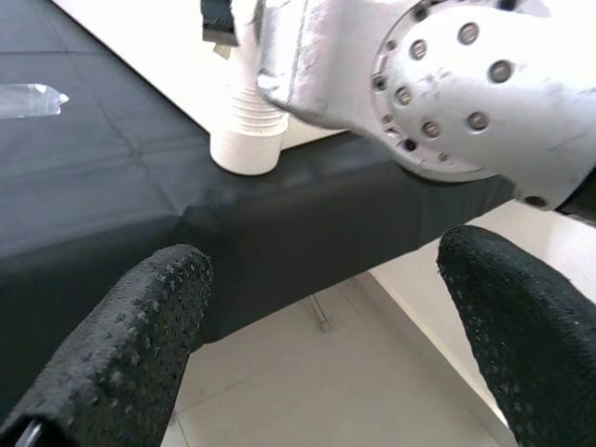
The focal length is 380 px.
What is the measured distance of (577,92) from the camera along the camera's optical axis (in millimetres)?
87

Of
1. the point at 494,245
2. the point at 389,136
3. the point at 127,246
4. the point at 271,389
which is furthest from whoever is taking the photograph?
the point at 271,389

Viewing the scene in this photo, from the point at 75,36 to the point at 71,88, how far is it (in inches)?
4.47

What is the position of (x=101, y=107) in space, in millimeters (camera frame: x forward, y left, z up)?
(282, 151, 86)

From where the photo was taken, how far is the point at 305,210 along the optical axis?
0.260 meters

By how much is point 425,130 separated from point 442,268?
0.139ft

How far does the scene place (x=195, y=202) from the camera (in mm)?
223

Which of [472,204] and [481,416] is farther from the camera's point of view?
[481,416]

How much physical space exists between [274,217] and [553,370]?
0.197 m

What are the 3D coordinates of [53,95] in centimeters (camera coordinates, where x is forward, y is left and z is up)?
(28.1, 18.7, 9.5)

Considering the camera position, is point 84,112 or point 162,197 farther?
point 84,112

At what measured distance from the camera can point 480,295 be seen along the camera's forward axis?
0.082 m

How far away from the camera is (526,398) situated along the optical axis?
0.068 metres

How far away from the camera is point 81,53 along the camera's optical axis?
13.53 inches

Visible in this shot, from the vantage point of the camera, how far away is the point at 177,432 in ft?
2.418

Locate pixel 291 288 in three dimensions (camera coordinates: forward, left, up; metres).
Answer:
(0.286, 0.007, -0.051)

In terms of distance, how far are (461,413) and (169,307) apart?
95.6 cm

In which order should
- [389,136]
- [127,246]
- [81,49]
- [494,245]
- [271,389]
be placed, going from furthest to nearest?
[271,389] → [81,49] → [127,246] → [389,136] → [494,245]

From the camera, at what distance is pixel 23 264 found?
0.581 ft

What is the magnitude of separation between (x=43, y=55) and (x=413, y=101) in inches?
13.94

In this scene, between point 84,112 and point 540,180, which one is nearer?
point 540,180

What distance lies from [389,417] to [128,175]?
0.792 m

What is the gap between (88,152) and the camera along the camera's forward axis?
9.32 inches
